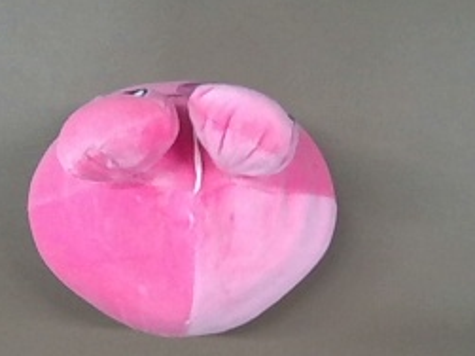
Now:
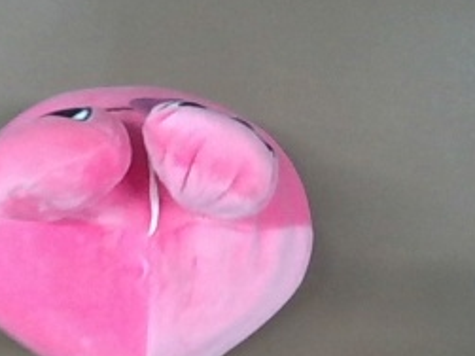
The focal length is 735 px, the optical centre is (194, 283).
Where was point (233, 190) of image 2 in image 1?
[260, 147]
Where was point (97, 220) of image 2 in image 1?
[152, 183]
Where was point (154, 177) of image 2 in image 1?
[197, 143]
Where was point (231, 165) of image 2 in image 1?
[258, 126]
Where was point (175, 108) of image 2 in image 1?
[213, 86]
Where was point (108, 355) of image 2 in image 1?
[162, 300]
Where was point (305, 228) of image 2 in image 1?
[329, 199]
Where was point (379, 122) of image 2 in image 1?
[395, 113]
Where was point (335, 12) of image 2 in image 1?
[353, 19]
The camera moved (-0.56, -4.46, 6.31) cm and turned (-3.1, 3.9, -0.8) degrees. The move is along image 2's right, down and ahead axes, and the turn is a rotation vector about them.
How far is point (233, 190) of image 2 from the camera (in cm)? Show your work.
In image 1: (260, 147)
Lens distortion: small
With the camera's turn undone = (260, 147) rotated by (3.1, -3.9, 0.8) degrees = (212, 107)
Parallax in y = 107 - 190 = -83 px
Pixels from centre = 107 - 283 = -176 px
Depth = (focal length · move down - pixels from centre · move ahead) / parallax = (735 · (-4.46) - (-176) · 6.31) / (-83) = (-3278.1 - (-1110.56)) / (-83) = -2167.54 / (-83) = 26.1 cm
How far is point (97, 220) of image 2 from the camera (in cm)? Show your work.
In image 1: (152, 183)
Lens distortion: small
With the camera's turn undone = (152, 183) rotated by (3.1, -3.9, 0.8) degrees = (103, 140)
Parallax in y = 140 - 220 = -80 px
Pixels from centre = 140 - 283 = -143 px
Depth = (focal length · move down - pixels from centre · move ahead) / parallax = (735 · (-4.46) - (-143) · 6.31) / (-80) = (-3278.1 - (-902.33)) / (-80) = -2375.77 / (-80) = 29.7 cm
